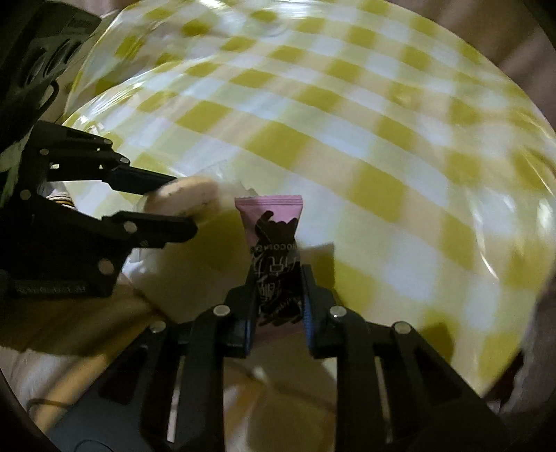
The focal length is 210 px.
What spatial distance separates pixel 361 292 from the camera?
0.154m

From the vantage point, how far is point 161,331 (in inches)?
2.40

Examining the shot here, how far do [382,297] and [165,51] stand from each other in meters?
0.560

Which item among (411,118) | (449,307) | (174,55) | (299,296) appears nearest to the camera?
(299,296)

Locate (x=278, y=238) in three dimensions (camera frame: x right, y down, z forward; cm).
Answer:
(-0.2, 1.1, 11.1)

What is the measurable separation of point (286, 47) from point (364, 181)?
1.083ft

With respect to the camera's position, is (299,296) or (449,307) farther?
(449,307)

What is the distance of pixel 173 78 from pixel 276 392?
0.464m

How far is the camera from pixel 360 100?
0.878 feet

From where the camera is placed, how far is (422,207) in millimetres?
191

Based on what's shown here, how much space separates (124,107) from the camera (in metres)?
0.262

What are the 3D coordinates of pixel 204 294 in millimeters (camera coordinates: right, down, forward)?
(-59, 59, 150)

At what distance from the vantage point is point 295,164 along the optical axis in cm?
20.7

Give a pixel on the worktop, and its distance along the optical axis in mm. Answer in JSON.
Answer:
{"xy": [400, 146], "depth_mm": 228}

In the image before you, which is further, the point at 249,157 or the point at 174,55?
the point at 174,55

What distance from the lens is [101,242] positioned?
73mm

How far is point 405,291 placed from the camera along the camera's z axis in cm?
15.4

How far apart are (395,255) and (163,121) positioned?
316 mm
